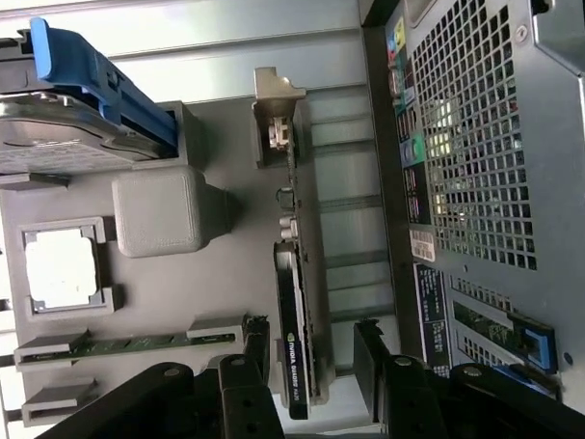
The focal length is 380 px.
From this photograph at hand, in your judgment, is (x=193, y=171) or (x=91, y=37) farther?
(x=91, y=37)

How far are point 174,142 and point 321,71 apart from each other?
115mm

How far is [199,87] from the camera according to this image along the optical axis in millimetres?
264

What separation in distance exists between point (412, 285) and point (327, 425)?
12.2cm

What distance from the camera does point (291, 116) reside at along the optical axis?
182 millimetres

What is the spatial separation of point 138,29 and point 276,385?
0.878ft

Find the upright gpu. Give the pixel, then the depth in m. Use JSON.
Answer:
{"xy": [295, 316], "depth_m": 0.191}

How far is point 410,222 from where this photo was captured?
253 mm

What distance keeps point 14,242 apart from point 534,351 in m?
0.306

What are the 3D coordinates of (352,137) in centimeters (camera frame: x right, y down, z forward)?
(4.2, -5.8, 26.8)

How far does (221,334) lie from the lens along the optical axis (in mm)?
245

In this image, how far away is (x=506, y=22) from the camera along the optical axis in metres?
0.128

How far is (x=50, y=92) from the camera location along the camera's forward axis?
113 millimetres

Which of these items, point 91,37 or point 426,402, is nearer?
point 426,402

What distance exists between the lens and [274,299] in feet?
0.871

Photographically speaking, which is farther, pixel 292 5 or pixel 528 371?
pixel 292 5

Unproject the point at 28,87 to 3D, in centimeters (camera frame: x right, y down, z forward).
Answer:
(-7.9, -3.9, 11.1)

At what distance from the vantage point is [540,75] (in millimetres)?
116
